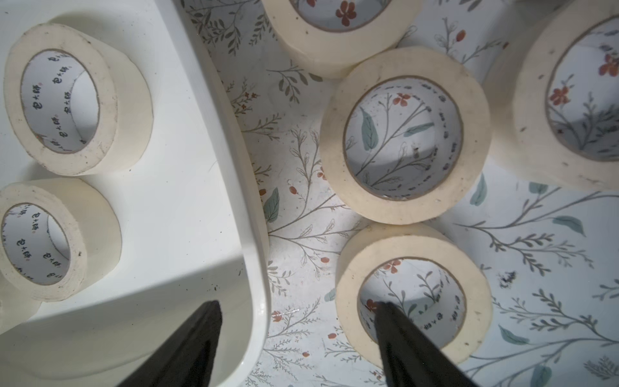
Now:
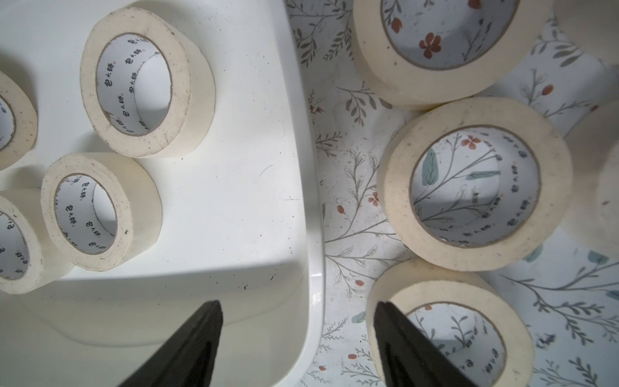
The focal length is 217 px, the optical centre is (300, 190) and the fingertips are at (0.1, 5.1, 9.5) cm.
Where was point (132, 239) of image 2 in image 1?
[88, 260]
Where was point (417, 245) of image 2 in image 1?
[362, 207]
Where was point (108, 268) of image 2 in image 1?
[69, 295]
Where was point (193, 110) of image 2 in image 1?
[124, 116]
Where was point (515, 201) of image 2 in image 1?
[447, 146]
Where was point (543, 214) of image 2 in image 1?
[470, 152]
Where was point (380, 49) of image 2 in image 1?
[290, 21]
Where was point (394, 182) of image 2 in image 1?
[329, 149]
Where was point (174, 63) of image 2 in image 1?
[96, 72]
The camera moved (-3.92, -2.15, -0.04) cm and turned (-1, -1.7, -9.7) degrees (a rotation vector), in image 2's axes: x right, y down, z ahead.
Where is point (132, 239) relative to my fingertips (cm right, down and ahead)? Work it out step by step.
Same point in image 1: (88, 260)
Lens distortion: small
Without the rotation = (88, 260) rotated by (1, 1.7, 9.7) degrees = (93, 219)
Shift in x = 93 - 132 = -39 px
Pixels from centre = 93 - 300 = -207 px
Depth = (focal length * move right - pixels from centre * move ahead) / shift = (217 * (-3.92) - (-207) * (-0.04)) / (-39) = (-850.64 - 8.28) / (-39) = -858.92 / (-39) = 22.0 cm
Right of the camera ~ -17.0 cm
Down from the camera ~ 4.7 cm
Offset = (right, down, depth) - fingertips = (-17.0, 4.7, 22.0) - (0.1, 5.1, 9.5) = (-17.1, -0.4, 12.5) cm
If I closed now, would that point be between the fingertips? no
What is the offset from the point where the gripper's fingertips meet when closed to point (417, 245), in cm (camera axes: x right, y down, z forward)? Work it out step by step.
Same point in image 1: (362, 207)
Lens distortion: small
Without the rotation = (362, 207) rotated by (1, 1.7, 9.7) degrees = (365, 214)
Shift in x = 365 - 417 = -52 px
Pixels from centre = 365 - 300 = 65 px
Depth = (focal length * move right - pixels from centre * move ahead) / shift = (217 * (-3.92) - 65 * (-0.04)) / (-52) = (-850.64 - (-2.6)) / (-52) = -848.04 / (-52) = 16.3 cm
Right of the camera ~ 8.8 cm
Down from the camera ~ 3.8 cm
Offset = (right, down, depth) - fingertips = (8.8, 3.8, 16.3) - (0.1, 5.1, 9.5) = (8.7, -1.3, 6.8) cm
If I closed now, would that point be between the fingertips? no
